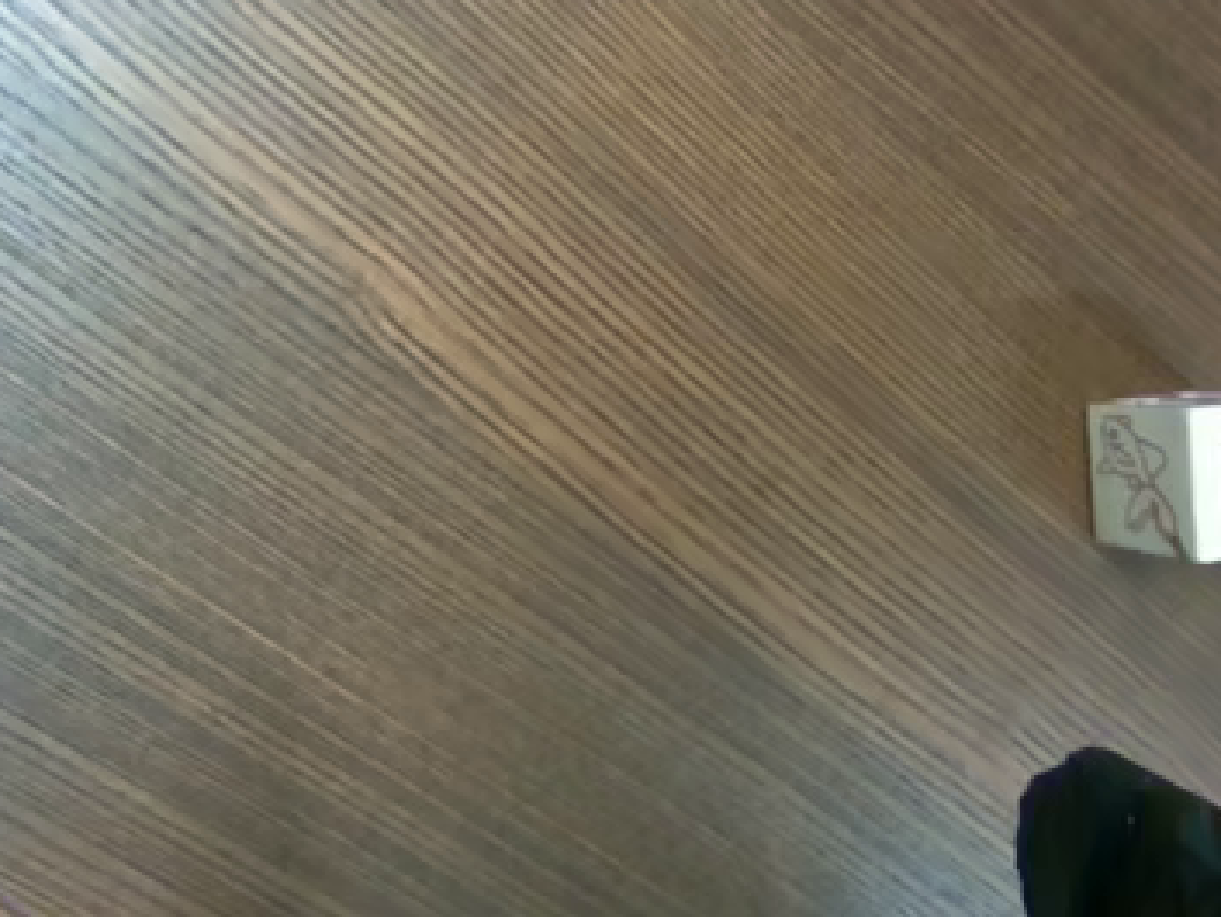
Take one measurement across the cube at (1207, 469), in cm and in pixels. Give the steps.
Actual span: about 3.2 cm
Edges: (1207, 396), (1207, 562)
Apparent span = 562 - 396 = 166 px
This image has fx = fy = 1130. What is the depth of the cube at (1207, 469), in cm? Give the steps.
Depth = focal length * actual span / apparent span = 1130 * 3.2 / 166 = 21.8 cm
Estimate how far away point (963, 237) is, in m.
0.235
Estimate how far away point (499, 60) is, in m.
0.215
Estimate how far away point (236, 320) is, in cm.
20.6
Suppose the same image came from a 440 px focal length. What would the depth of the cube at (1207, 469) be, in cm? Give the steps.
Depth = focal length * actual span / apparent span = 440 * 3.2 / 166 = 8.5 cm
